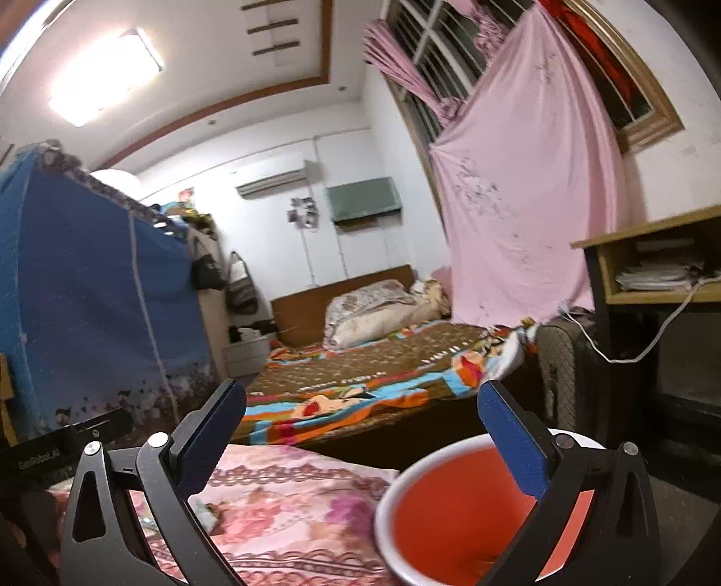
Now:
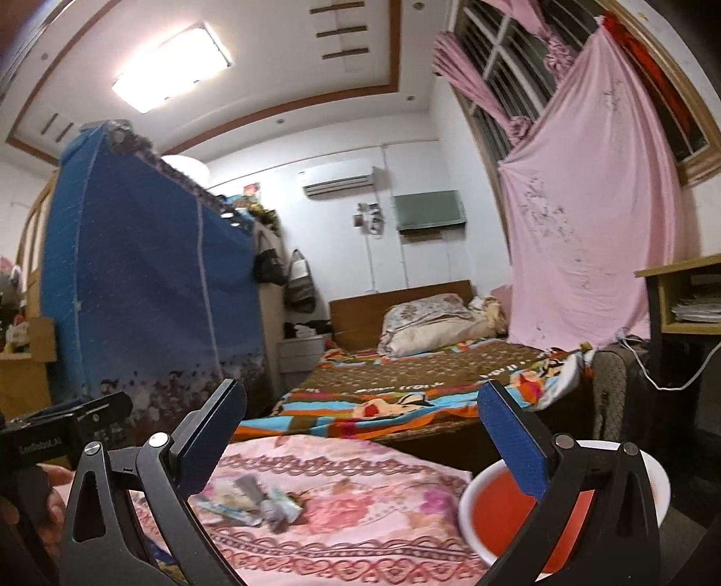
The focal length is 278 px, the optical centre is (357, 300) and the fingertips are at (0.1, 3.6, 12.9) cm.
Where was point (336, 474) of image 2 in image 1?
[252, 483]
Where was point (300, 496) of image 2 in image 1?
[218, 507]
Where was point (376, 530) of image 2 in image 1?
[277, 541]
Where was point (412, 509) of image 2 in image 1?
[316, 518]
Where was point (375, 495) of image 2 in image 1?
[283, 504]
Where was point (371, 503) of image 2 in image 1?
[279, 513]
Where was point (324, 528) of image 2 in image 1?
[235, 538]
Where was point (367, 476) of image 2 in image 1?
[280, 483]
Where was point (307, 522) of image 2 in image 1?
[223, 532]
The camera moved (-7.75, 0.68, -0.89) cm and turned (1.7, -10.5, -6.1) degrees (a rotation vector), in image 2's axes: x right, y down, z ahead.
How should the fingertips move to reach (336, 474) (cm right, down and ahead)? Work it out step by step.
Match in image 1: (252, 483)
Lens distortion: too large to triangulate
Estimated depth ~ 29.7 cm
Right of the camera ~ -2.6 cm
Down from the camera ~ 21.6 cm
Offset = (right, down, depth) - fingertips = (-2.6, 21.6, 29.7) - (0.1, 3.6, 12.9) = (-2.7, 18.0, 16.8) cm
Between the fingers? no
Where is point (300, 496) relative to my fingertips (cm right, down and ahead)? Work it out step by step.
Match in image 1: (218, 507)
Lens distortion: too large to triangulate
Estimated depth ~ 25.5 cm
Right of the camera ~ -6.5 cm
Down from the camera ~ 22.4 cm
Offset = (right, down, depth) - fingertips = (-6.5, 22.4, 25.5) - (0.1, 3.6, 12.9) = (-6.6, 18.8, 12.6) cm
Between the fingers? no
